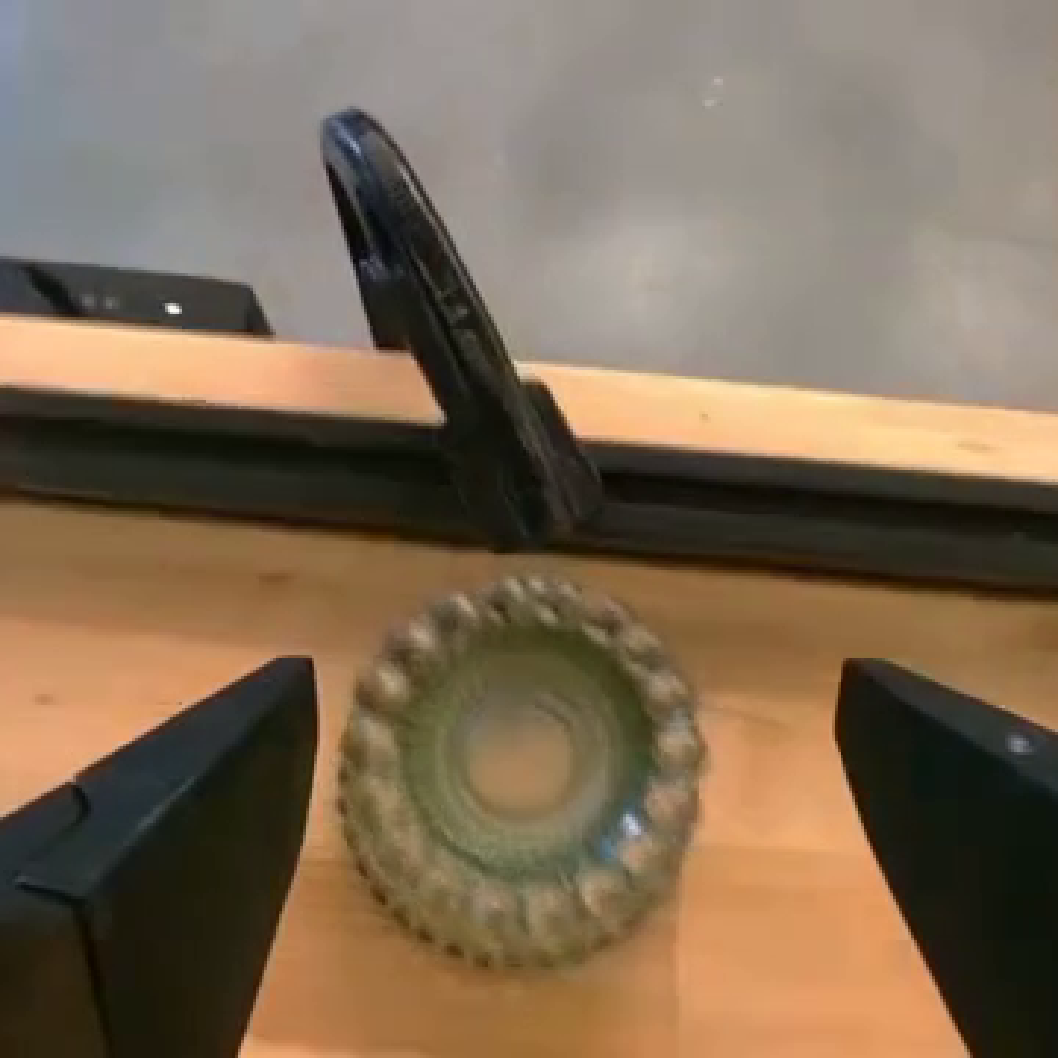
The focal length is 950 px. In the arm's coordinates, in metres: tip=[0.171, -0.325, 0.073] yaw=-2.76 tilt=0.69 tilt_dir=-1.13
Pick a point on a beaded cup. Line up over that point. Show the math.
Beaded cup: at (524, 768)
Where the gripper would land: (582, 760)
Offset right in the image ≈ -0.012 m
Offset up in the image ≈ -0.002 m
Image right, in the arm's axes = (cos(yaw), sin(yaw)) = (cos(-2.76), sin(-2.76)) = (-0.928, -0.372)
Image up, in the arm's axes = (-sin(yaw), cos(yaw)) = (0.372, -0.928)
Move = offset right * image right + offset up * image up = -0.012 * (-0.928, -0.372) + (-0.002) * (0.372, -0.928) = (0.010, 0.006) m
New position = tip + move = (0.171, -0.325) + (0.010, 0.006) = (0.181, -0.319) m
Length of the move = sqrt(0.010^2 + 0.006^2) = 0.012 m
Lined up already (within 0.02 m)? 0.012 < 0.02, so yes
